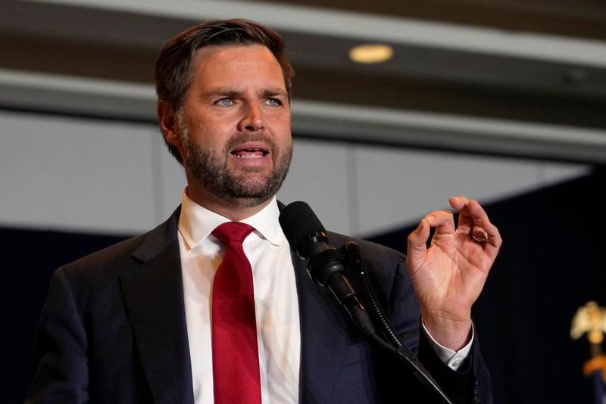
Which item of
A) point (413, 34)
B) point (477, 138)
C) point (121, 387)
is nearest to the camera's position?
point (121, 387)

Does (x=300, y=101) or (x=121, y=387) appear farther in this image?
(x=300, y=101)

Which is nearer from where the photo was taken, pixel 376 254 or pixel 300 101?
pixel 376 254

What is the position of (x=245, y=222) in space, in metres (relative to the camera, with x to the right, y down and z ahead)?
(-0.10, 0.04, 3.96)

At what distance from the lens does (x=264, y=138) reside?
3.79m

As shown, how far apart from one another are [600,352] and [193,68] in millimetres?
6310

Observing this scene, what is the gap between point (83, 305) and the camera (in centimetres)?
376

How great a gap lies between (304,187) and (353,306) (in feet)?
32.2

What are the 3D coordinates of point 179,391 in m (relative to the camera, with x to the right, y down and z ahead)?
(-0.19, 0.30, 3.52)

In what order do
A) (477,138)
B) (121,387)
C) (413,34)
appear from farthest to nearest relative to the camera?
(477,138)
(413,34)
(121,387)

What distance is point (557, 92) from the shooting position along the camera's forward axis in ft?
43.4

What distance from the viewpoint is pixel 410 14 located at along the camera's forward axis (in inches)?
420

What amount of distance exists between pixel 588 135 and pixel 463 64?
2492mm

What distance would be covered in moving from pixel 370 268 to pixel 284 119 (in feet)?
0.98

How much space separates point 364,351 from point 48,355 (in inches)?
20.5

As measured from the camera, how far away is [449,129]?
548 inches

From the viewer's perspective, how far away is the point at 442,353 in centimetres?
346

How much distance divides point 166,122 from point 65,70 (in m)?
7.52

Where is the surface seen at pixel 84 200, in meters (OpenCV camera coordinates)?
(-1.17, -0.01, 12.12)

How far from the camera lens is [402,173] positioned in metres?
13.9

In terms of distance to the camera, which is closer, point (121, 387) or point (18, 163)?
point (121, 387)

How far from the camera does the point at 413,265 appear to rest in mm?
3482

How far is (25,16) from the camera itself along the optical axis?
33.8ft
